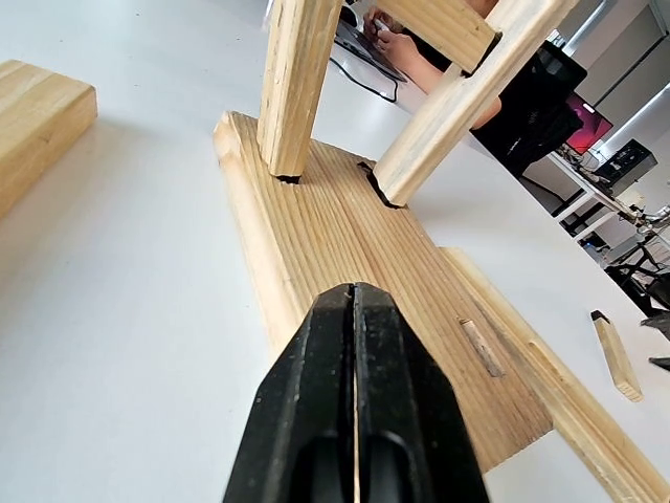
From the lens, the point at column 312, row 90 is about 155 millimetres away.
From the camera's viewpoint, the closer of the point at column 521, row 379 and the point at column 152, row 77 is the point at column 521, row 379.
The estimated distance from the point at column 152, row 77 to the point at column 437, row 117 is 202 millimetres.
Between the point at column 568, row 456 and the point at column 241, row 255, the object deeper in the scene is the point at column 568, row 456.
